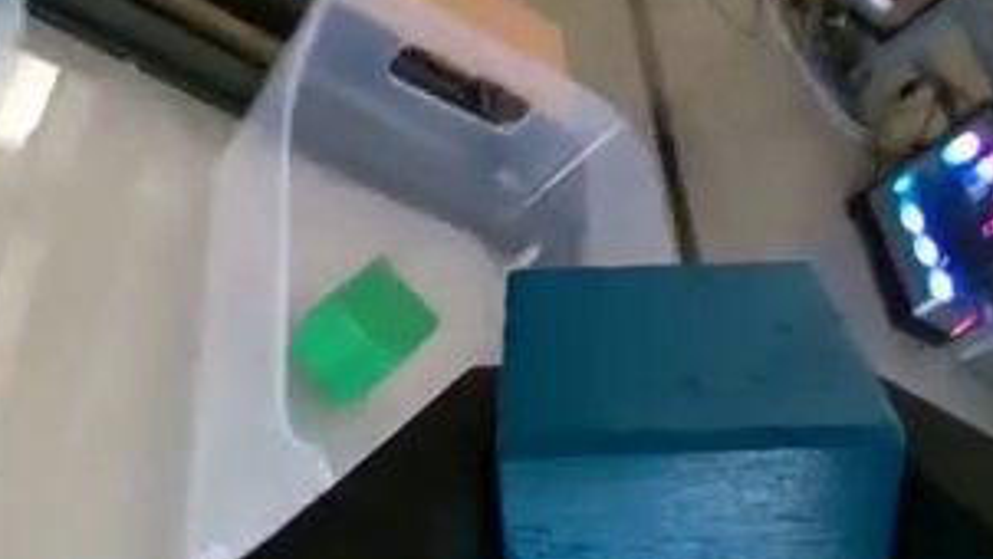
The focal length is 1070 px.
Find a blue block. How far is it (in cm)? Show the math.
Pixel: (692, 534)
Edges: (501, 496), (899, 489)
Apparent span = √((899 - 501)² + (496 - 489)²) = 398 px
True span ≈ 3.1 cm
Distance = focal length · true span / apparent span = 1070 · 3.1 / 398 = 8.3 cm
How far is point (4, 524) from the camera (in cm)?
25.4
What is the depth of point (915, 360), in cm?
284.2
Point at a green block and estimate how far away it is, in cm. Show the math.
Pixel: (366, 333)
Edges: (307, 383), (410, 285)
Apparent span = √((410 - 307)² + (383 - 285)²) = 142 px
True span ≈ 4.3 cm
Distance = focal length · true span / apparent span = 1070 · 4.3 / 142 = 32.4 cm
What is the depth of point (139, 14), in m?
0.356
